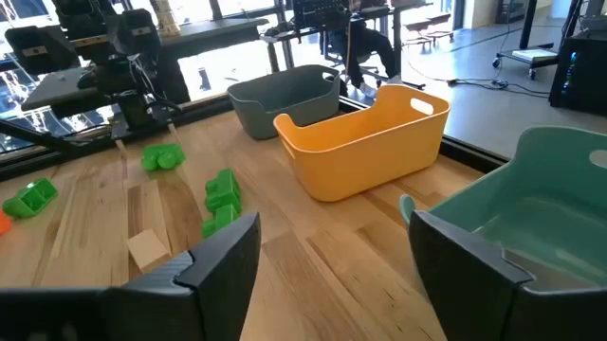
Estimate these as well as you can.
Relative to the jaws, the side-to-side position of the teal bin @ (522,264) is 36 mm right.
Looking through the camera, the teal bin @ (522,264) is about 66 mm away.
